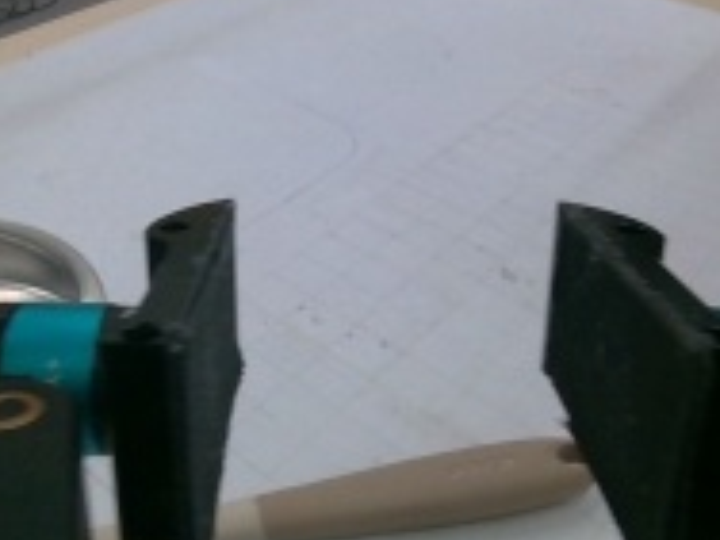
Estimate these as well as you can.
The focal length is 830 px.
Work out how far the spot at (338, 227) is from the camera's viewpoint. Give it in centimeters. Format: JSON
=> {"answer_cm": 39.5}
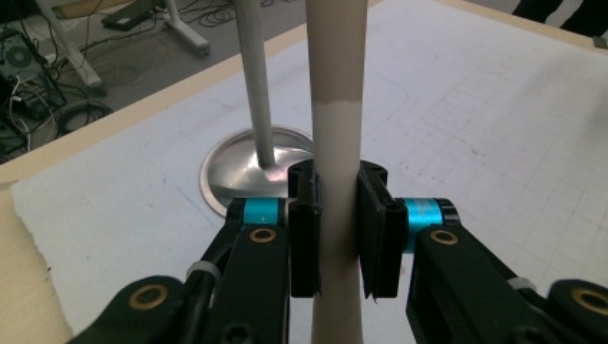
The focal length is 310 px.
Work out how far the spot at (88, 55) is from the camera's viewpoint. Give it in centimeters. Format: JSON
=> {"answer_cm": 172.1}
